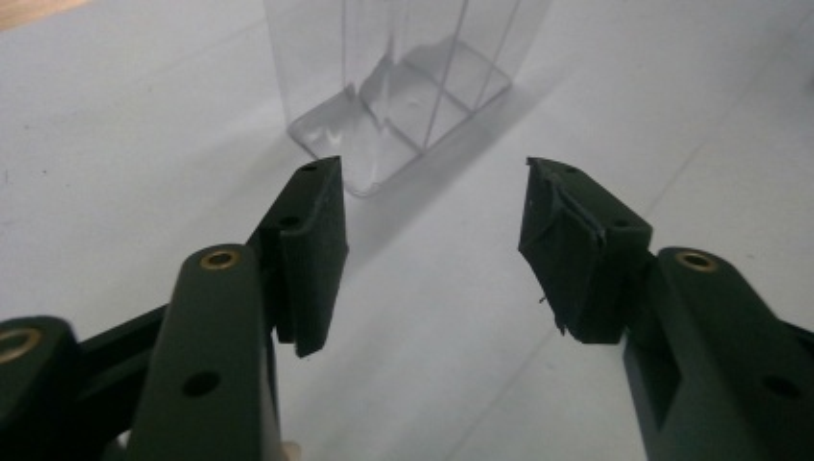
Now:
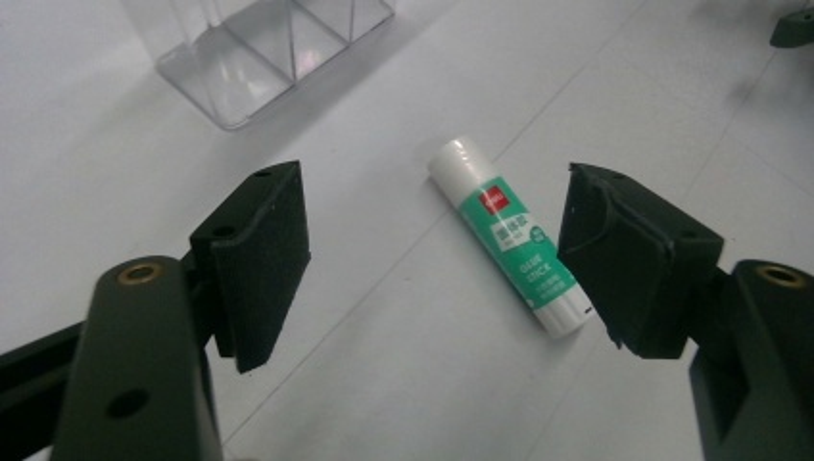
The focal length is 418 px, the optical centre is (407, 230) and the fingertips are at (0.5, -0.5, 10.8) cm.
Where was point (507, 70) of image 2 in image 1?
[628, 141]
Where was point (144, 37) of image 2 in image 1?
[286, 97]
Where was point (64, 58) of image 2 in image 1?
[205, 121]
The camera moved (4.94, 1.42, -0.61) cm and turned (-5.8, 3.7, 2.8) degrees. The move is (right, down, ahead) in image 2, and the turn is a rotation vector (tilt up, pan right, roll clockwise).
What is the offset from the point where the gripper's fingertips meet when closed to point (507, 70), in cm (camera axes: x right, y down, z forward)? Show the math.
Same point in image 1: (628, 141)
Lens distortion: small
Corrected for the turn = (628, 141) rotated by (5.8, -3.7, -2.8) degrees = (595, 89)
Disparity in x = 595 - 507 = 88 px
Pixels from centre = 595 - 407 = 188 px
Depth = (focal length * move right - pixels from centre * move ahead) / disparity = (418 * 4.94 - 188 * (-0.61)) / 88 = (2064.92 - (-114.68)) / 88 = 2179.6 / 88 = 24.8 cm
Right of the camera = (x - centre x) * depth / focal length = (507 - 407) * 24.8 / 418 = 5.9 cm
Down from the camera = (y - centre y) * depth / focal length = (70 - 230) * 24.8 / 418 = -9.5 cm
From the fingertips = (right, down, depth) - fingertips = (5.9, -9.5, 24.8) - (0.5, -0.5, 10.8) = (5.4, -9.0, 14.0) cm
Between the fingers? no
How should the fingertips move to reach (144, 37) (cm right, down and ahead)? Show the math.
Same point in image 1: (286, 97)
Lens distortion: small
Corrected for the turn = (286, 97) rotated by (5.8, -3.7, -2.8) degrees = (243, 52)
Disparity in x = 243 - 144 = 99 px
Pixels from centre = 243 - 407 = -164 px
Depth = (focal length * move right - pixels from centre * move ahead) / disparity = (418 * 4.94 - (-164) * (-0.61)) / 99 = (2064.92 - 100.04) / 99 = 1964.88 / 99 = 19.8 cm
Right of the camera ≈ -12.6 cm
Down from the camera ≈ -9.3 cm
From the fingertips = (right, down, depth) - fingertips = (-12.6, -9.3, 19.8) - (0.5, -0.5, 10.8) = (-13.1, -8.8, 9.0) cm
Between the fingers? no
